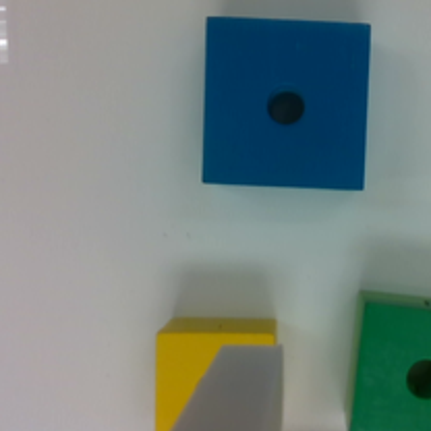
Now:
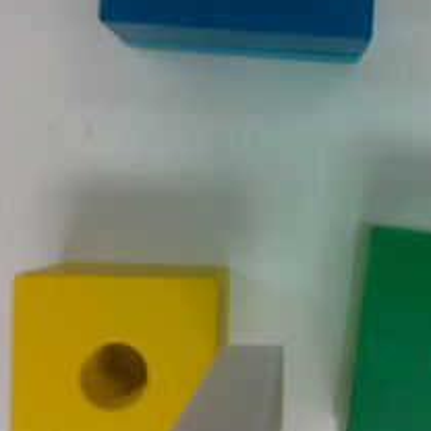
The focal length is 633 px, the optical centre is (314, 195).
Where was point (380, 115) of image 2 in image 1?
[371, 222]
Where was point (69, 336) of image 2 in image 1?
[189, 368]
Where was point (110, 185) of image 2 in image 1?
[203, 269]
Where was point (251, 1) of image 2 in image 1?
[292, 170]
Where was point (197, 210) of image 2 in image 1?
[257, 283]
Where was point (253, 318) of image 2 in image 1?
[292, 351]
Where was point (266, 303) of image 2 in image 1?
[300, 342]
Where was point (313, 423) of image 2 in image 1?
[331, 417]
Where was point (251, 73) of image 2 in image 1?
[289, 197]
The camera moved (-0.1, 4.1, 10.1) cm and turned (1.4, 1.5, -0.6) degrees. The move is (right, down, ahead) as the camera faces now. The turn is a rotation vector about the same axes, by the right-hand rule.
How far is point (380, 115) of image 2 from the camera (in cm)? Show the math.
Match in image 1: (371, 222)
Lens distortion: small
Corrected for the turn = (371, 222) rotated by (-1.4, -1.5, 0.6) degrees = (354, 238)
Parallax in y = 238 - 115 = 123 px
Pixels from centre = 238 - 195 = 43 px
Depth = (focal length × move down - pixels from centre × move ahead) / parallax = (633 × 4.1 - 43 × 10.1) / 123 = (2595.3 - 434.3) / 123 = 2161 / 123 = 17.6 cm
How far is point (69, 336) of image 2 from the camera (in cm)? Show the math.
Match in image 1: (189, 368)
Lens distortion: small
Corrected for the turn = (189, 368) rotated by (-1.4, -1.5, 0.6) degrees = (169, 384)
Parallax in x = 169 - 69 = 100 px
Pixels from centre = 169 - 314 = -145 px
Depth = (focal length × move right - pixels from centre × move ahead) / parallax = (633 × (-0.1) - (-145) × 10.1) / 100 = (-63.3 - (-1464.5)) / 100 = 1401.2 / 100 = 14.0 cm
